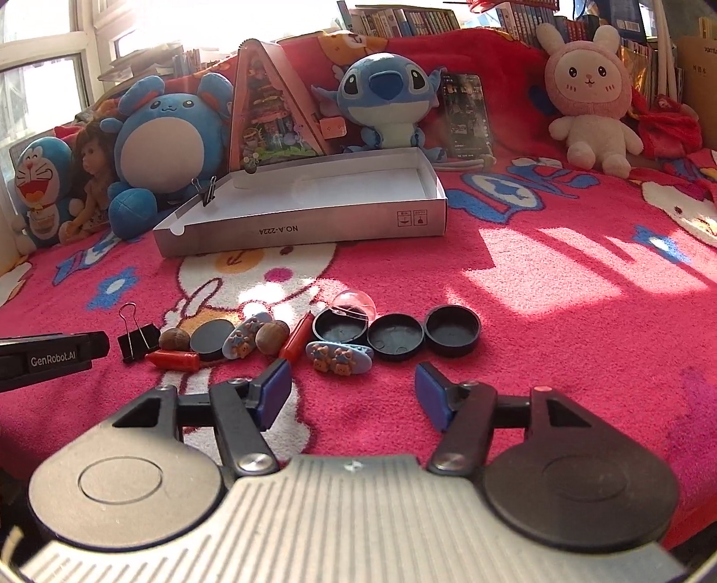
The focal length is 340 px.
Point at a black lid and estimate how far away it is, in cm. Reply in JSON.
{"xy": [451, 326], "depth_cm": 19.6}
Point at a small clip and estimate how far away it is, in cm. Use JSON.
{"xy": [138, 343], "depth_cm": 19.9}
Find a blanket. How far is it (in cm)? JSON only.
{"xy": [591, 292], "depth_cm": 20.0}
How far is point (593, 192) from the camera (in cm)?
35.0
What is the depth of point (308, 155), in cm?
49.0
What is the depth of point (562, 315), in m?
0.190
